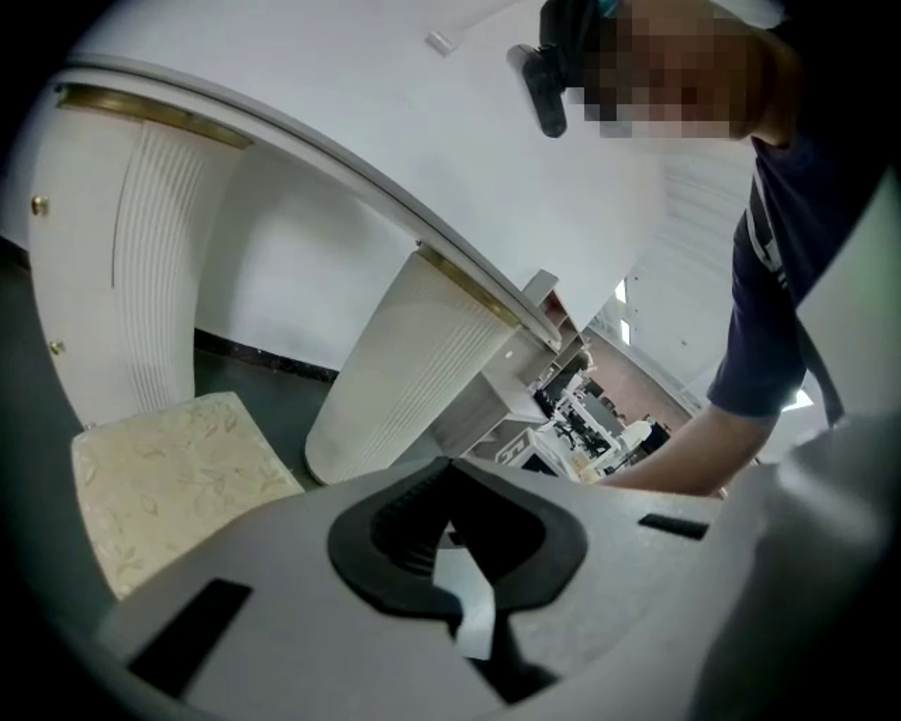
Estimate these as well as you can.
Grasp planning: width of the ribbed white column @ <430, 337>?
a. 24.0 cm b. 14.3 cm c. 5.0 cm d. 8.5 cm
a
how far away is the ribbed white column @ <430, 337> from the camera in this shot
a. 20.8 cm b. 40.7 cm
b
